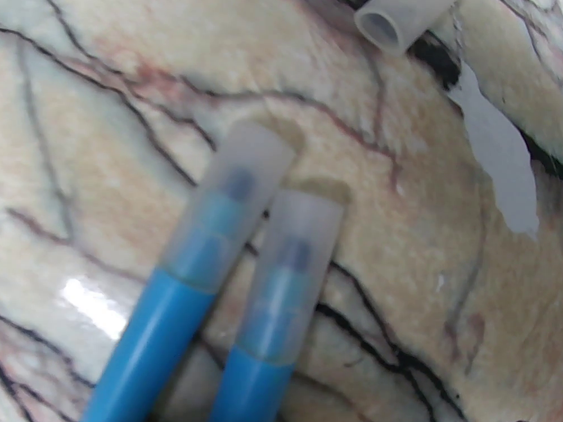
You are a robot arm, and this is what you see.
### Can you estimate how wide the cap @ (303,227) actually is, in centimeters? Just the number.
1.5

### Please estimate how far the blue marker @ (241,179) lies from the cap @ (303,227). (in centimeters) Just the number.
1.7

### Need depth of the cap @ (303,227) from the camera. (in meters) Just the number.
0.080

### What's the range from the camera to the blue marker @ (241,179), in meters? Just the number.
0.082

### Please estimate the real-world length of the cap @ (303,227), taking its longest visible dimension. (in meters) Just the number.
0.037

